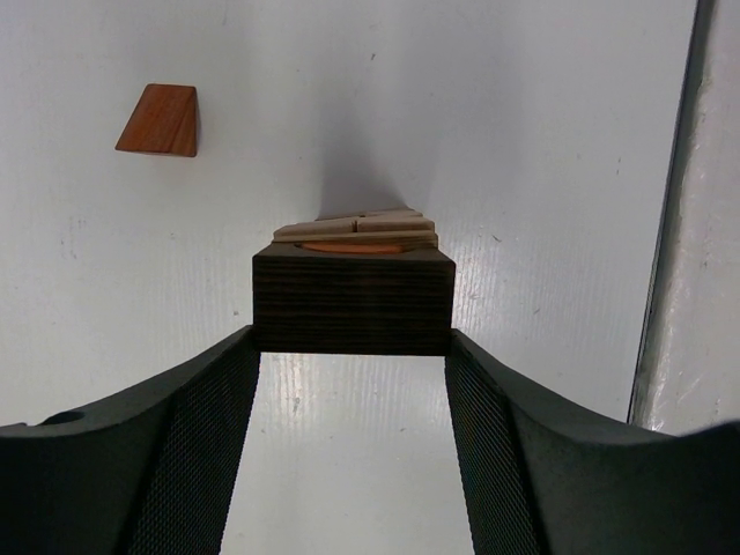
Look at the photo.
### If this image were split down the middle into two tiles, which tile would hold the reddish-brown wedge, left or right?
left

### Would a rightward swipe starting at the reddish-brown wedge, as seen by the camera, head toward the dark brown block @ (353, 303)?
yes

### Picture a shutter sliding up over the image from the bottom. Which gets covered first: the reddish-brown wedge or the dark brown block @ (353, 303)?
the dark brown block

